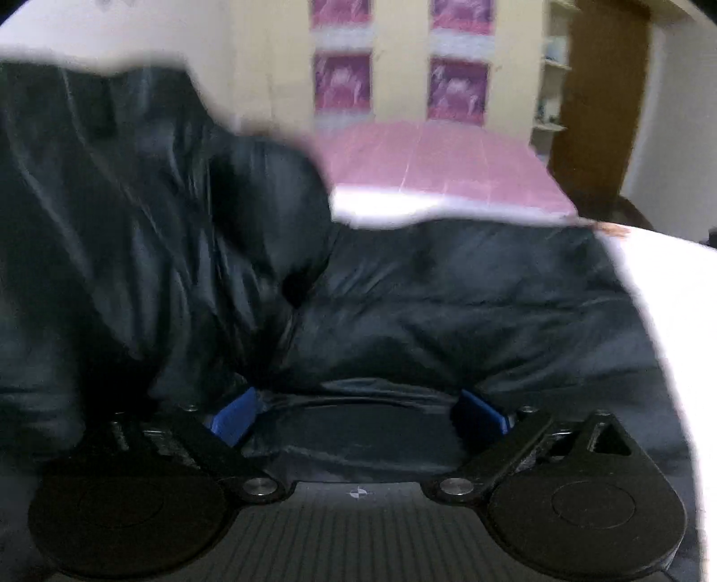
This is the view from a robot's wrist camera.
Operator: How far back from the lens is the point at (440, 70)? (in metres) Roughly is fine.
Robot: About 1.67 metres
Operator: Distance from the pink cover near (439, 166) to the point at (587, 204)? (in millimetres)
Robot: About 1994 millimetres
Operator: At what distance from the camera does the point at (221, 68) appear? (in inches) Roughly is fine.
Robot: About 63 inches
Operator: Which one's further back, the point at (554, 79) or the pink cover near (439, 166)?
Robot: The point at (554, 79)
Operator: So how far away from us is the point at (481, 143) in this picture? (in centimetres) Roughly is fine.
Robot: About 141 centimetres
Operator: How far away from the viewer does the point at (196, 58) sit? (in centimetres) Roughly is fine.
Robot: About 136 centimetres
